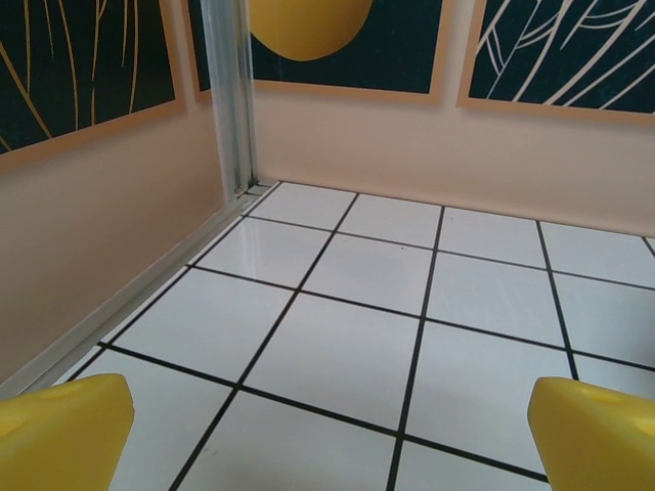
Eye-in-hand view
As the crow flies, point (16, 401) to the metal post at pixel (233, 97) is 46.6 cm.
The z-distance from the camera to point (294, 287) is 33.0 cm.
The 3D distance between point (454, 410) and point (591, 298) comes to 17.5 cm.
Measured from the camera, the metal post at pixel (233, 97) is 48.9 cm away.
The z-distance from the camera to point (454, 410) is 23.3 cm.
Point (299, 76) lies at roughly 47.9 cm from the camera.
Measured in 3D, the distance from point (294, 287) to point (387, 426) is 13.8 cm.
